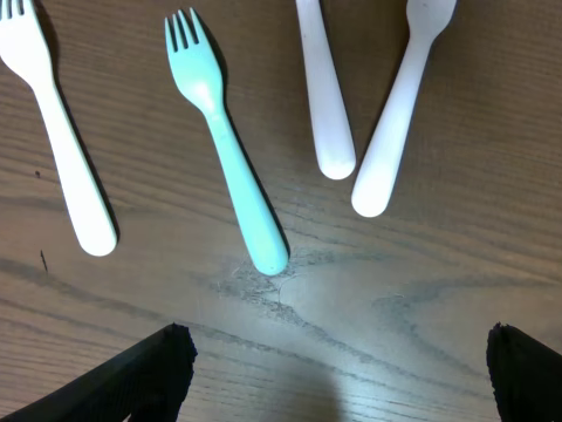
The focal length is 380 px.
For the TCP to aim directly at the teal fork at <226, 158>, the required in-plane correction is 6cm left and 0cm up.
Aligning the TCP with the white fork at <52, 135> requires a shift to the left.
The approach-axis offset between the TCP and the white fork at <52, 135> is 15cm.
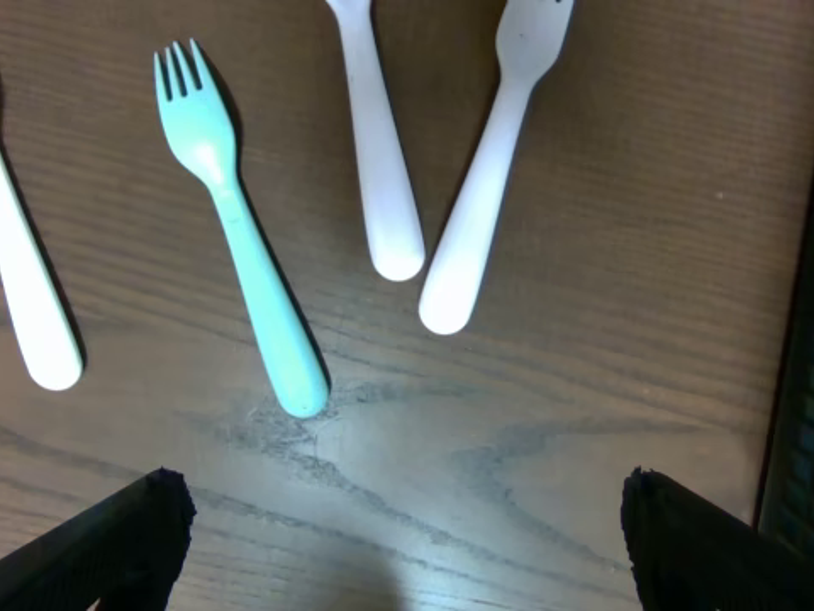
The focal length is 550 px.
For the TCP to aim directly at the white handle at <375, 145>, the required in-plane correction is 1cm left and 3cm up.
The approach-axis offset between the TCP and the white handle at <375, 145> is 15cm.
